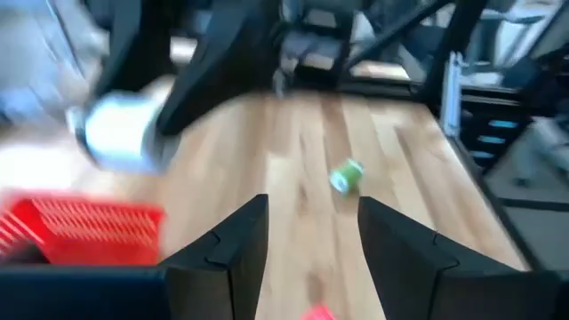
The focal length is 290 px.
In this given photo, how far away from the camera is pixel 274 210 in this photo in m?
0.366

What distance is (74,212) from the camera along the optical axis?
28.8cm

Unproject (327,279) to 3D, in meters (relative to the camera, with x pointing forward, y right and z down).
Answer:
(0.306, 0.044, 0.125)

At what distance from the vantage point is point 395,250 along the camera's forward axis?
0.075 metres

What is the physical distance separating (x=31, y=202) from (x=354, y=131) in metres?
0.453

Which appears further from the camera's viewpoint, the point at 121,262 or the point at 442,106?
the point at 442,106

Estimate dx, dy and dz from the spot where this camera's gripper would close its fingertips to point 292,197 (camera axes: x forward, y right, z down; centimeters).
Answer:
(27.6, -0.2, 2.8)

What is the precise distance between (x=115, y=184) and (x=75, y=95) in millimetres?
201

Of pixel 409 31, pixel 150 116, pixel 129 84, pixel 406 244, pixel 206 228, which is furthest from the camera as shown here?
pixel 409 31

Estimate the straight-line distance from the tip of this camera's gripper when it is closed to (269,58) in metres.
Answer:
0.101

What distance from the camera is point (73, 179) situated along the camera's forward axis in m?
0.363

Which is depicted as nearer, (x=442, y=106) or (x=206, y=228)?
(x=206, y=228)

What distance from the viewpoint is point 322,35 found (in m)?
0.168

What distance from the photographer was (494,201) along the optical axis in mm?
426

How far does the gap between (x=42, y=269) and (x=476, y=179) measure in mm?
541

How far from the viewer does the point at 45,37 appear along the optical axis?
489mm

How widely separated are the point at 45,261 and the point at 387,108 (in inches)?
22.91

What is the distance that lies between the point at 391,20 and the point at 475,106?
0.889 feet

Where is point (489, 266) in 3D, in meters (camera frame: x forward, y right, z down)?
(0.058, 0.041, 0.021)

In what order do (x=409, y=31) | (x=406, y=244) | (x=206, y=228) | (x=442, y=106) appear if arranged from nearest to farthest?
1. (x=406, y=244)
2. (x=206, y=228)
3. (x=409, y=31)
4. (x=442, y=106)

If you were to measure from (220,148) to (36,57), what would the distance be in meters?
0.347

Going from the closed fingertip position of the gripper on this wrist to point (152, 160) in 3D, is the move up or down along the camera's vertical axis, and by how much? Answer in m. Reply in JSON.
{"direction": "up", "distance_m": 0.020}

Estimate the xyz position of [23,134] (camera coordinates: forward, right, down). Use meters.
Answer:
(0.411, -0.378, -0.040)

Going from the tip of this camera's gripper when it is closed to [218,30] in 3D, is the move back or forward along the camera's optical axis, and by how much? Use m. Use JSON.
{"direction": "forward", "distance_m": 0.035}

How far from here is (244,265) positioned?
0.234 ft

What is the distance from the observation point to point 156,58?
6.63 inches

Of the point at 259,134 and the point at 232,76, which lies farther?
the point at 259,134
